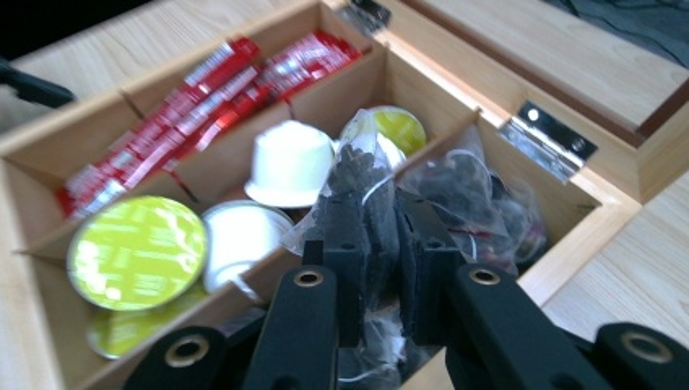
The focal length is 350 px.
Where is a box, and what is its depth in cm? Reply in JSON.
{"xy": [434, 77], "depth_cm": 18.9}
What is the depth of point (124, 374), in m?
0.129
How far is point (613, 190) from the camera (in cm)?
14.9
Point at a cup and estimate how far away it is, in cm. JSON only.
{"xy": [293, 147], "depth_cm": 17.1}
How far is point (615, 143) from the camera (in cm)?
14.7
